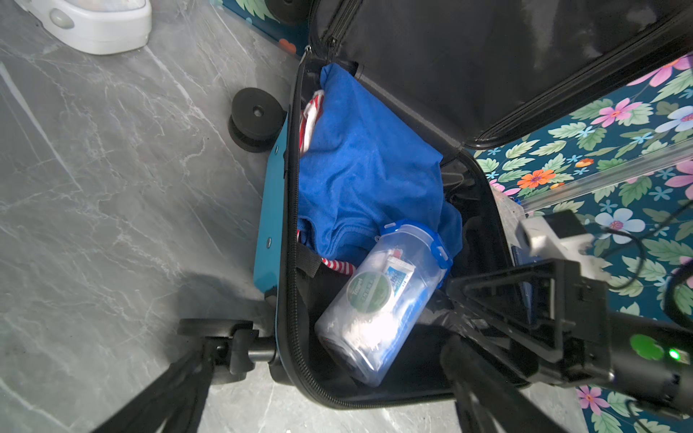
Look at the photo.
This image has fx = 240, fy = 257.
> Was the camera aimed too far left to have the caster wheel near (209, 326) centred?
no
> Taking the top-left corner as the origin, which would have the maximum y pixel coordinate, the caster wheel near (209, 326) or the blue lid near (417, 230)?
the caster wheel
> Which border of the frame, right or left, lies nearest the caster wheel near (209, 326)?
left
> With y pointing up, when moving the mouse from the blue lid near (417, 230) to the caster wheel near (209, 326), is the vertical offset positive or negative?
negative
